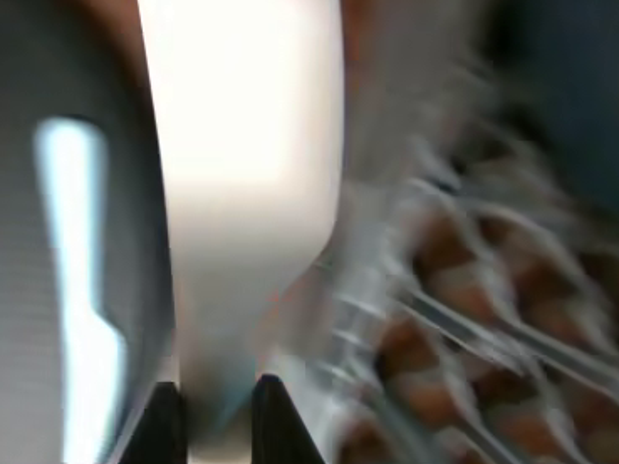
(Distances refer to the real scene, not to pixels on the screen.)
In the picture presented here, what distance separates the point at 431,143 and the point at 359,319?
0.307 feet

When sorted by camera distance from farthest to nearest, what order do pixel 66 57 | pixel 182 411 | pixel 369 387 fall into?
pixel 369 387 > pixel 66 57 > pixel 182 411

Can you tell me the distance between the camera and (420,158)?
276 millimetres

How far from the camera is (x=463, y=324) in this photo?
0.968 feet

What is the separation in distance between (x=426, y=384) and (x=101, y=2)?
0.826 feet

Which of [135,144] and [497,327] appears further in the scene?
[497,327]

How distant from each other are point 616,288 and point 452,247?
0.09 m

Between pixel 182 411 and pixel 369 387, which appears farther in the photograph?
pixel 369 387

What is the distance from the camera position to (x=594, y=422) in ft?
1.02

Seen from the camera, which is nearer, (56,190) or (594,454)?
(56,190)

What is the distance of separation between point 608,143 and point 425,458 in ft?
0.60

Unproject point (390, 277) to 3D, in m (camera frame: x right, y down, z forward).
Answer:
(0.039, 0.023, 0.282)

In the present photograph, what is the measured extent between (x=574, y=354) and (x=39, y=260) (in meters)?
0.28

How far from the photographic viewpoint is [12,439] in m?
0.26

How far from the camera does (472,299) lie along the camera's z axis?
0.29 m

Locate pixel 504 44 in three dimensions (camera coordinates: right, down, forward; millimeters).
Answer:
(93, -91, 281)

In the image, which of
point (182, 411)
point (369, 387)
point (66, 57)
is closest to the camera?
point (182, 411)

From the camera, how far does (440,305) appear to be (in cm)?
29.2

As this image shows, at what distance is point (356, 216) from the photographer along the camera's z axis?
0.27 metres

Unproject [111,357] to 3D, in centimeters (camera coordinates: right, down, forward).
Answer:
(-9.9, 6.3, 26.2)

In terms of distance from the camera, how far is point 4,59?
9.38 inches

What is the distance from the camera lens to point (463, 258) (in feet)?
0.95

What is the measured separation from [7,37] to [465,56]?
22.1 centimetres
